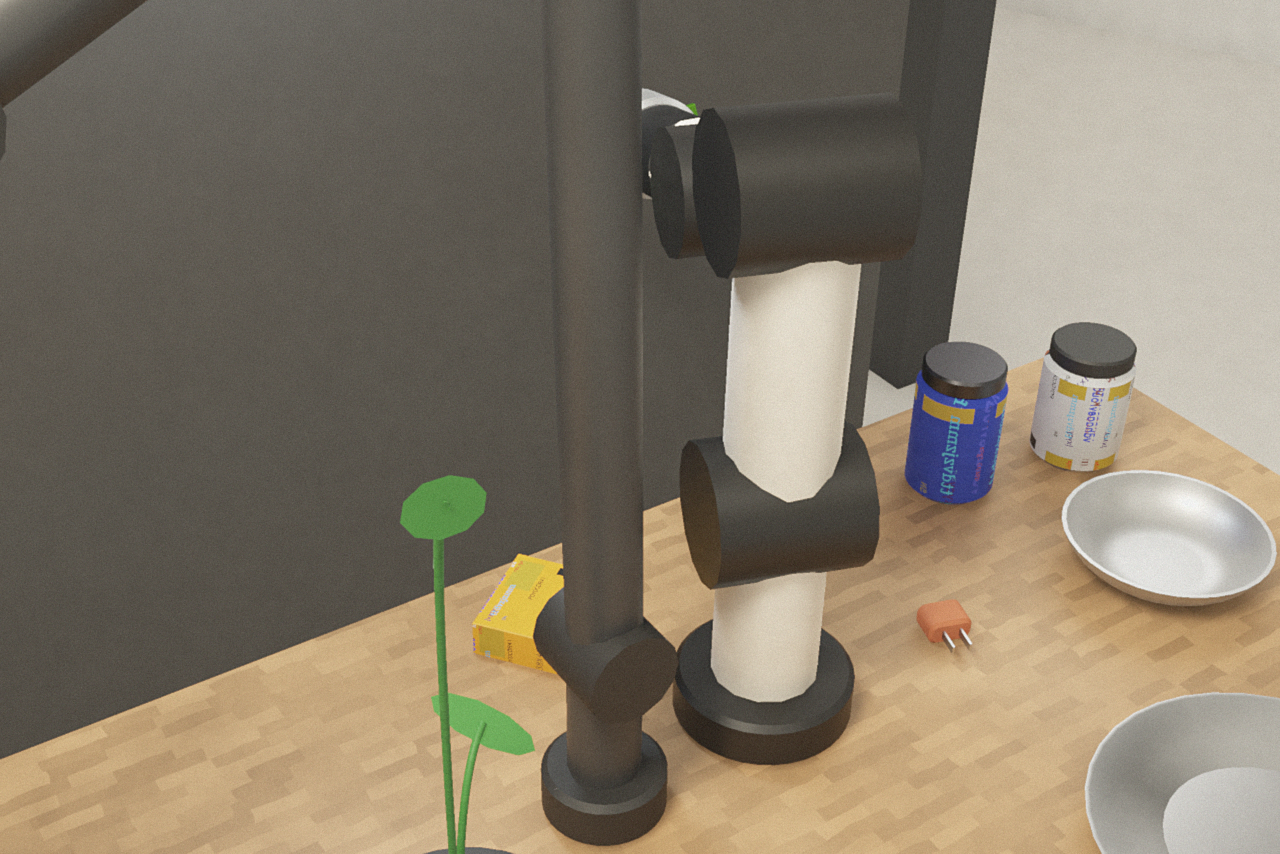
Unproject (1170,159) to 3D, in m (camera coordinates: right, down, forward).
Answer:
(1.183, -0.596, 3.638)

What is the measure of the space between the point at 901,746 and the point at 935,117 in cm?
166.9

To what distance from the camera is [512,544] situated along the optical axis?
1.583 metres

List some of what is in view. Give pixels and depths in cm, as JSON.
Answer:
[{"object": "charger", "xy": [945, 623], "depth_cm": 113.0}, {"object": "jar", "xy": [956, 422], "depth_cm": 122.5}]

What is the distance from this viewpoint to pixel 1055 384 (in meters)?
1.278

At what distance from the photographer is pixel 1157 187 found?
138.48 inches

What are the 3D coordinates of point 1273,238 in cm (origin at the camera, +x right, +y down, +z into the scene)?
(129.2, -38.4, 332.7)

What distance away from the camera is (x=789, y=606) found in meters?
0.995

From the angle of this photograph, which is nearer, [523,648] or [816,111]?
[816,111]

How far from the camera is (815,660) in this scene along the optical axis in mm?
1044

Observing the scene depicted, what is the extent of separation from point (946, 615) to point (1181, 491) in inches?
9.72

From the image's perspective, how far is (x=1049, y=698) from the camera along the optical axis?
109.5cm

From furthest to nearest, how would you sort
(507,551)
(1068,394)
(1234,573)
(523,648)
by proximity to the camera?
1. (507,551)
2. (1068,394)
3. (1234,573)
4. (523,648)

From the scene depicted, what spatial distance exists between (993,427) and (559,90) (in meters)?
0.611

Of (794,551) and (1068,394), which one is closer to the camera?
(794,551)

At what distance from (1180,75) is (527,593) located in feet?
11.129

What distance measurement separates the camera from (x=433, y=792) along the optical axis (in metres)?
1.017

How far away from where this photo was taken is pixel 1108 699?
3.594 feet
